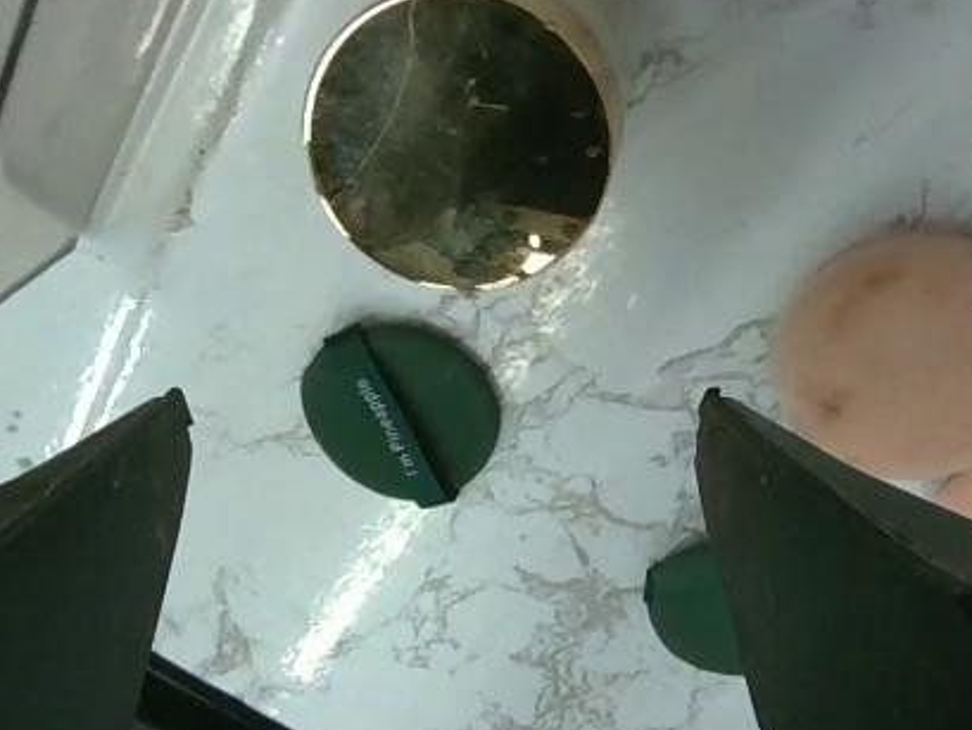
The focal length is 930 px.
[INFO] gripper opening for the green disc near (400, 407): 2.0 inches
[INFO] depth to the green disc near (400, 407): 9.2 inches
